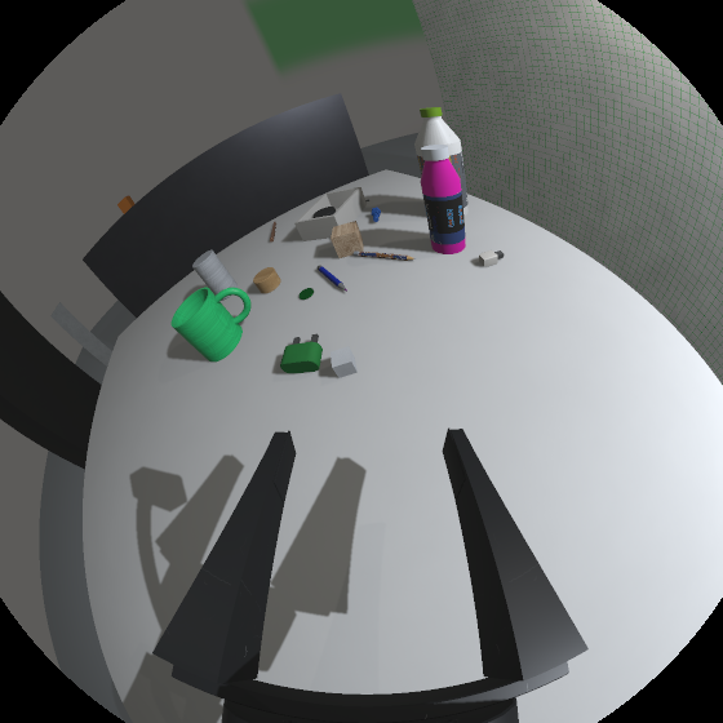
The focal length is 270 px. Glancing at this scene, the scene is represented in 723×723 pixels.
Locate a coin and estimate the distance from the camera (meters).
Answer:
(306,293), 0.343 meters

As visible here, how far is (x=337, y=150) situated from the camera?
0.65 meters

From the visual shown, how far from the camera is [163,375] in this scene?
35.7cm

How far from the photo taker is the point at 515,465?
162 mm

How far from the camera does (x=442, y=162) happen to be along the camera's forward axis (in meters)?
0.22

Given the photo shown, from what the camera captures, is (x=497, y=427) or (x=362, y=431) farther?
(x=362, y=431)

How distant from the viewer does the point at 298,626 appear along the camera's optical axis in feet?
0.42

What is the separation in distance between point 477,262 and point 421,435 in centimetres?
22.1

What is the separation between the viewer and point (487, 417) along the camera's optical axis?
0.622 ft

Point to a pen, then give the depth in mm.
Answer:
[331, 278], 338 mm

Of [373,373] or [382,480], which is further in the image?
[373,373]

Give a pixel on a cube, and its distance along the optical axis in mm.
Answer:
(344,362), 237 mm

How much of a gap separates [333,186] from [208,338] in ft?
2.29

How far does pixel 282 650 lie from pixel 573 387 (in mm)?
323

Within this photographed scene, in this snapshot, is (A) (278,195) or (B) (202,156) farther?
(A) (278,195)

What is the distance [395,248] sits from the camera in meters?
0.35

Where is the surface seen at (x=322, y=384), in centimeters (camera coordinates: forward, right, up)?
(25.4, -3.8, -2.2)

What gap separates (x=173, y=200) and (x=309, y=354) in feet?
2.40

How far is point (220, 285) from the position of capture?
39.5cm

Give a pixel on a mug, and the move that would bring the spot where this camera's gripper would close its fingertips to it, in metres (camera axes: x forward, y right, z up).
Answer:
(211, 322), offset (0.160, -0.186, 0.088)

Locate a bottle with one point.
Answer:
(443, 200)

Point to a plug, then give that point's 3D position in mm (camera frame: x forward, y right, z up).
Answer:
(489, 257), at (272, 149, 121)

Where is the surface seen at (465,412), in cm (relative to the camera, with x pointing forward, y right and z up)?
(19.8, 8.2, -4.0)
